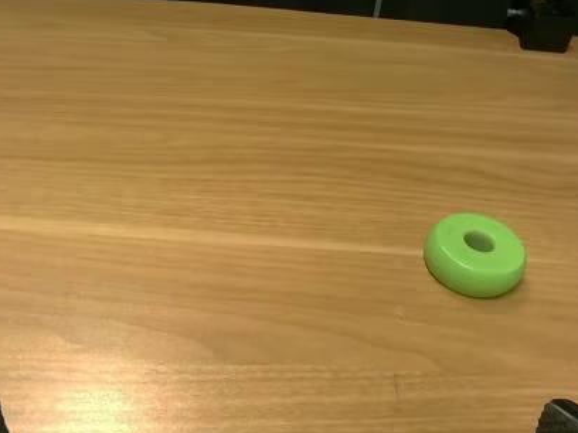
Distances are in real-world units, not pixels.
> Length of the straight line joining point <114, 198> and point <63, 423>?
~14.7 centimeters
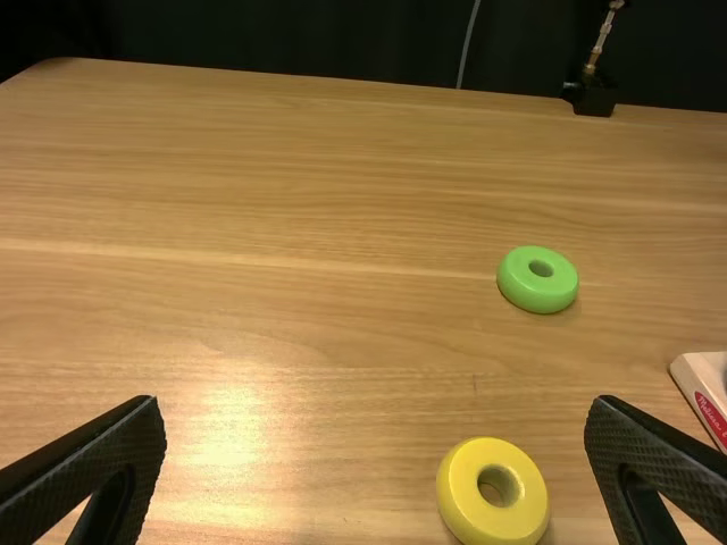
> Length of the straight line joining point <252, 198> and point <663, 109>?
~55.0 centimeters
